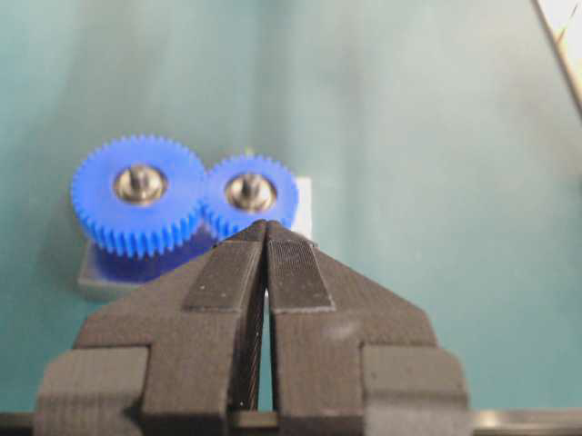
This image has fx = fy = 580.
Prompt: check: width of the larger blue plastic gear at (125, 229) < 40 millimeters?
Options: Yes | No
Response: No

